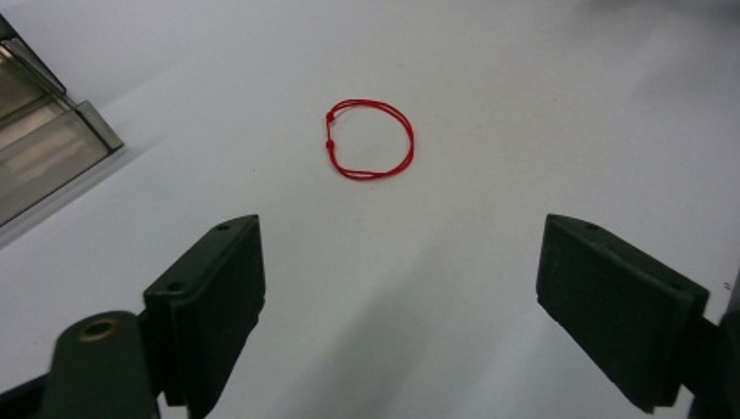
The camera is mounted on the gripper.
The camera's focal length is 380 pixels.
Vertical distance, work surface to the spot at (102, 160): 0 inches
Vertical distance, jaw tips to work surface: 2 inches
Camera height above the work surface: 6 inches
